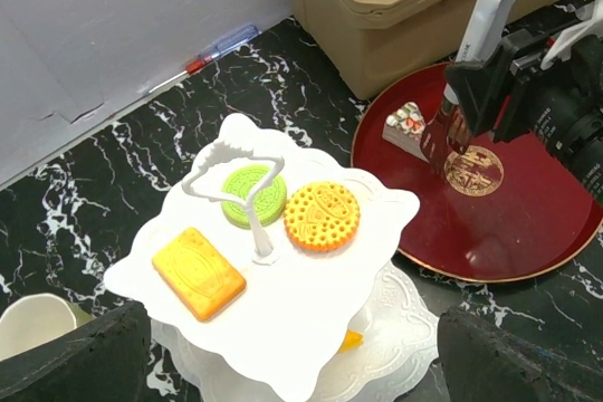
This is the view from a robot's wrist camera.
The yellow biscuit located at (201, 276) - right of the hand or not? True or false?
false
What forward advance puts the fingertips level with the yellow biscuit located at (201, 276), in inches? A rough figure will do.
Close to 4 in.
